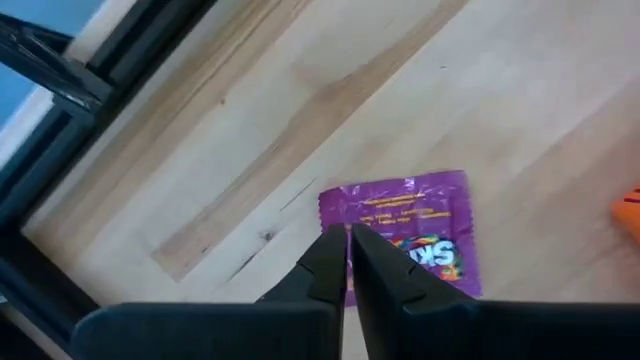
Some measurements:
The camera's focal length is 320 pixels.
- the purple packet located at (410, 225) distance to camera: 185 mm
- the spot at (430, 290) depth estimate: 62 mm
- range to the spot at (34, 222): 203 mm
